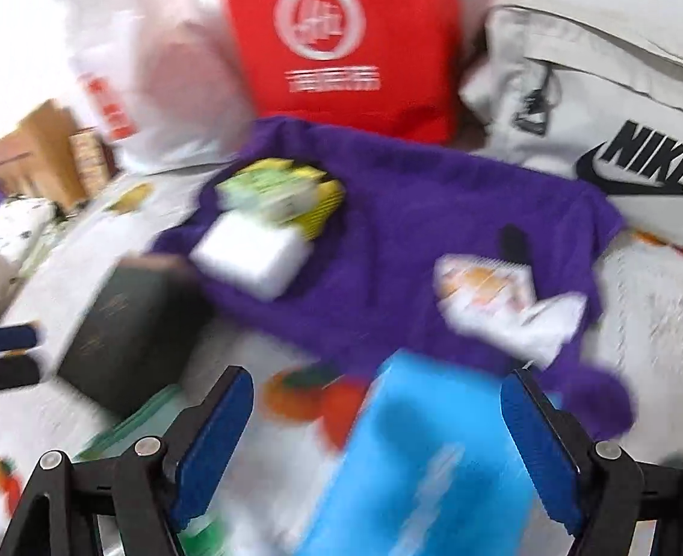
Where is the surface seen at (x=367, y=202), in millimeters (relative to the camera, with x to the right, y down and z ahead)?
(23, -68, 330)

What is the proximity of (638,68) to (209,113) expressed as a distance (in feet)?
1.467

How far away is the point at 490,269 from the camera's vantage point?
0.245m

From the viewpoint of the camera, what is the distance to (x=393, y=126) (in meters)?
0.356

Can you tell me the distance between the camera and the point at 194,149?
1.361 ft

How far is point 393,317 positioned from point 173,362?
0.526 feet

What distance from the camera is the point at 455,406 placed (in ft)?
0.496

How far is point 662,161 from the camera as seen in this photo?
0.201m

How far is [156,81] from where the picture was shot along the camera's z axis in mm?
336

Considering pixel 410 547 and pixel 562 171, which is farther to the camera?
pixel 562 171

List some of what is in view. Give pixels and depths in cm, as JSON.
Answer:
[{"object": "sponge", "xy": [248, 249], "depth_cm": 27.5}, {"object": "blue tissue pack", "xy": [417, 502], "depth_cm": 12.8}, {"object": "purple towel", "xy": [429, 225], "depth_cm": 30.3}]

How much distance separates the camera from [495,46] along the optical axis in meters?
0.259

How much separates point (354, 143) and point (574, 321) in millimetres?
265

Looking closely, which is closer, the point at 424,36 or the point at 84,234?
the point at 424,36

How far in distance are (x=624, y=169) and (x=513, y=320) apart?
0.168 meters

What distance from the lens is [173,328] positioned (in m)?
0.241

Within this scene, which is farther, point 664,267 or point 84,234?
point 84,234

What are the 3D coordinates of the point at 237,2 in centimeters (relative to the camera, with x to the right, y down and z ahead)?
(-11.7, -28.6, 29.9)
